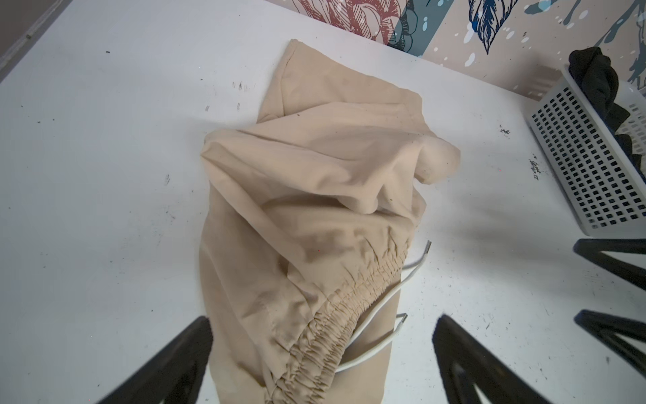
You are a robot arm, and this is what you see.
> What's the as-the-crow-flies distance from the surface at (404, 101) to the surface at (318, 257)?
a) 0.636 meters
b) 0.324 meters
b) 0.324 meters
> Camera-wise, the surface at (409, 109) or the surface at (529, 31), which is closer?
a) the surface at (529, 31)
b) the surface at (409, 109)
b) the surface at (409, 109)
> Please determine whether the surface at (112, 202) is closer to the camera than the surface at (165, 110).
a) No
b) Yes
b) Yes
> distance camera the surface at (52, 66)
a) 0.065 meters
b) 0.268 meters
c) 0.133 meters
b) 0.268 meters
> The surface at (318, 257) and the surface at (404, 101): which is further from the camera?
a) the surface at (404, 101)
b) the surface at (318, 257)
a) the surface at (404, 101)
> Using depth, how far is the surface at (409, 109) from the surface at (112, 202)?
a) 0.238 meters
b) 1.232 meters
c) 0.412 meters
d) 0.712 meters
c) 0.412 meters
